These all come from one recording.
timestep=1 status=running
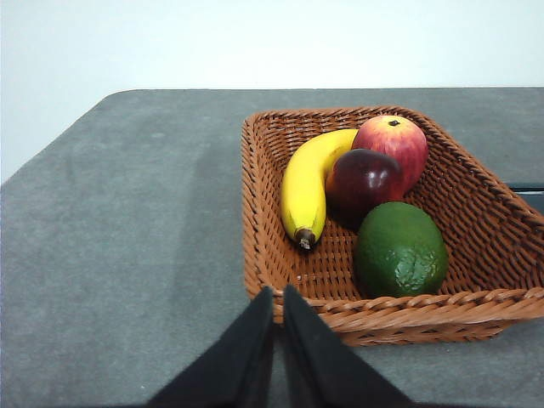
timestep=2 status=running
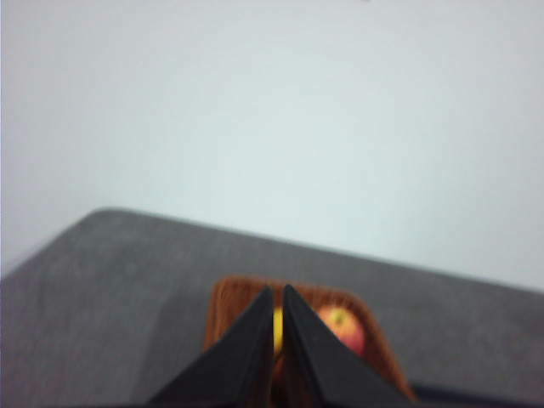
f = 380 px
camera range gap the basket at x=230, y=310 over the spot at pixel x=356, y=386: 381 mm.
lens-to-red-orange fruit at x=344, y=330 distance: 402 mm.
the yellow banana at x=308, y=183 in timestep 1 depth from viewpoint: 316 mm.
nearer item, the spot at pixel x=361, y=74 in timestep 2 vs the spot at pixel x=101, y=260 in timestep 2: The spot at pixel x=101, y=260 in timestep 2.
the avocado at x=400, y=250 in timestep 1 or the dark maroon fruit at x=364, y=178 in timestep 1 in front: The avocado.
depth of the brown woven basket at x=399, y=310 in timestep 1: 189 mm.
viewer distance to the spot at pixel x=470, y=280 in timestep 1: 279 mm.
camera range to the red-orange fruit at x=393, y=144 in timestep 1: 334 mm.
